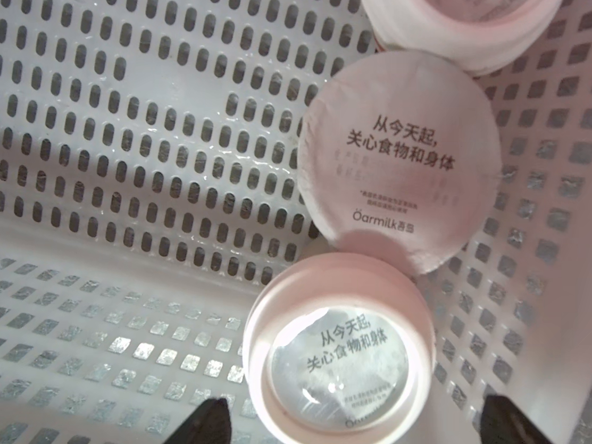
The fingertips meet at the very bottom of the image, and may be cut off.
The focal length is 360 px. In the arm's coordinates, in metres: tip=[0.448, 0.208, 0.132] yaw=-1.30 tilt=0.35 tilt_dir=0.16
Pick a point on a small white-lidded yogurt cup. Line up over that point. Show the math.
Small white-lidded yogurt cup: at (337, 332)
Going straight down, the gripper lands at: (347, 341)
Gap right in the picture ≈ -0.004 m
Gap up in the picture ≈ 0.003 m
Picture right, in the arm's axes = (cos(yaw), sin(yaw)) = (cos(-1.30), sin(-1.30)) = (0.267, -0.964)
Picture up, in the arm's axes = (-sin(yaw), cos(yaw)) = (0.964, 0.267)
Move = gap right × picture right + gap up × picture up = -0.004 × (0.267, -0.964) + 0.003 × (0.964, 0.267) = (0.002, 0.005) m
Target = tip + move = (0.448, 0.208) + (0.002, 0.005) = (0.450, 0.213) m
Distance to move = √(0.002² + 0.005²) = 0.005 m
Lined up to begin with (within 0.02 m)? 0.005 < 0.02, so yes
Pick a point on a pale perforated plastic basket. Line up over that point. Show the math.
Pale perforated plastic basket: at (92, 57)
Going straight down, the gripper lands at: (347, 341)
Gap right in the picture ≈ -0.127 m
Gap up in the picture ≈ 0.113 m
Picture right, in the arm's axes = (cos(yaw), sin(yaw)) = (cos(-1.30), sin(-1.30)) = (0.267, -0.964)
Picture up, in the arm's axes = (-sin(yaw), cos(yaw)) = (0.964, 0.267)
Move = gap right × picture right + gap up × picture up = -0.127 × (0.267, -0.964) + 0.113 × (0.964, 0.267) = (0.075, 0.153) m
Target = tip + move = (0.448, 0.208) + (0.075, 0.153) = (0.523, 0.361) m
Distance to move = √(0.075² + 0.153²) = 0.170 m
Lined up to begin with (within 0.02 m)? 0.170 ≥ 0.02, so no
